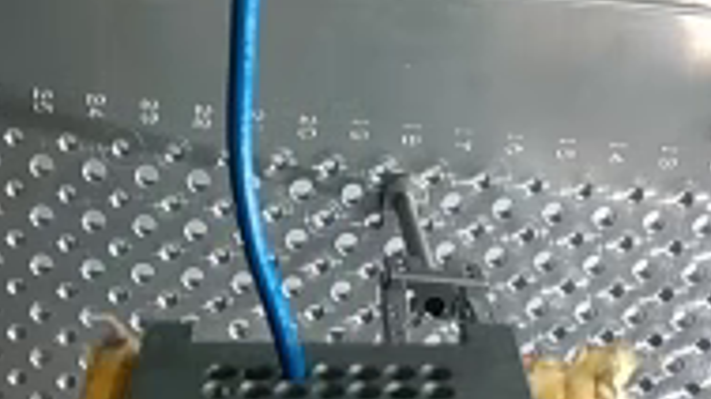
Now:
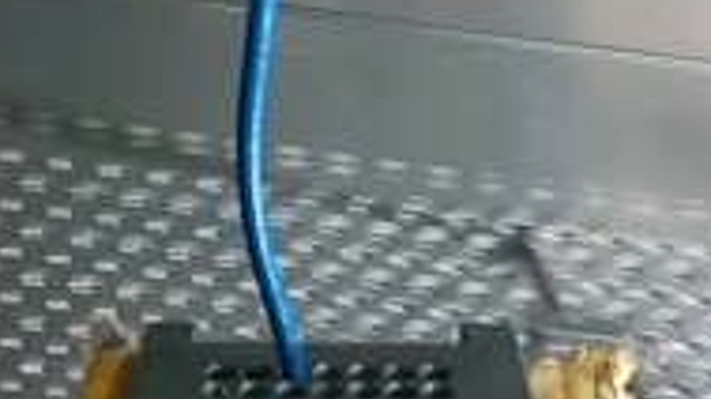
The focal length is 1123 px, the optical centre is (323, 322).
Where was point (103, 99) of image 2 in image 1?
out of view
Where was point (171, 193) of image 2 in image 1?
[26, 154]
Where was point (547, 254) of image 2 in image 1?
[417, 201]
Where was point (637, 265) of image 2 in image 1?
[508, 208]
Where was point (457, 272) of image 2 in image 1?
[323, 225]
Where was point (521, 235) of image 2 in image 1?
[390, 183]
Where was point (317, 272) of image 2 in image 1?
[187, 230]
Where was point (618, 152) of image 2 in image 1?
[486, 93]
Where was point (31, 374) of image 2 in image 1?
out of view
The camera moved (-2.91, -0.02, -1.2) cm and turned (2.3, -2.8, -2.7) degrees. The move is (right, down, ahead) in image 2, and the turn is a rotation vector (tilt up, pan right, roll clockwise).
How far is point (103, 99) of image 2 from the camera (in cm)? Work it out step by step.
Match in image 1: out of view, so can't triangulate
Depth ≈ 44.3 cm
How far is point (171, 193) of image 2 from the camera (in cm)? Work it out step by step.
Match in image 1: (26, 154)
Lens distortion: small
With the camera's turn undone = (26, 154) rotated by (-2.3, 2.8, 2.7) degrees = (92, 189)
Disparity in x = 92 − 171 = -79 px
Pixels from centre = 92 − 323 = -231 px
Depth = (focal length × move right − pixels from centre × move ahead) / disparity = (1123 × (-2.91) − (-231) × (-1.2)) / (-79) = (-3267.93 − 277.2) / (-79) = -3545.13 / (-79) = 44.9 cm
